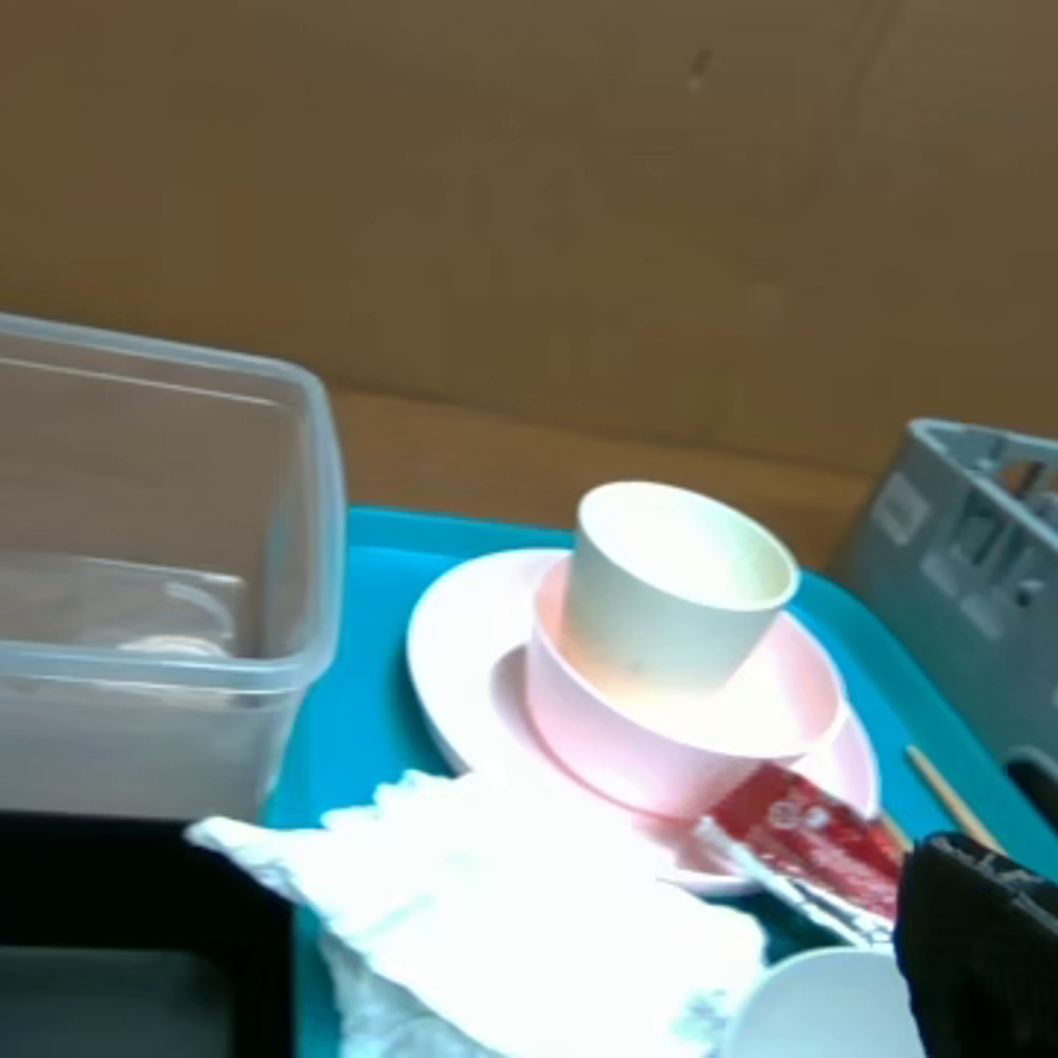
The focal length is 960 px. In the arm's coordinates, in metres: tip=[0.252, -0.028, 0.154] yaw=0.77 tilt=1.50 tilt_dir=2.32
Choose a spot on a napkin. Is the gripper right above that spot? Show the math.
Napkin: pixel (504, 900)
Going straight down, the gripper lands: below the picture
Gap right in the picture ≈ 0.046 m
Gap up in the picture ≈ 0.098 m
Picture right, in the arm's axes = (cos(yaw), sin(yaw)) = (cos(0.77), sin(0.77)) = (0.718, 0.696)
Picture up, in the arm's axes = (-sin(yaw), cos(yaw)) = (-0.696, 0.718)
Move = gap right × picture right + gap up × picture up = 0.046 × (0.718, 0.696) + 0.098 × (-0.696, 0.718) = (-0.035, 0.102) m
Target = tip + move = (0.252, -0.028) + (-0.035, 0.102) = (0.217, 0.074) m
Distance to move = √((-0.035)² + 0.102²) = 0.108 m
Lined up (within 0.02 m)? 0.108 ≥ 0.02, so no
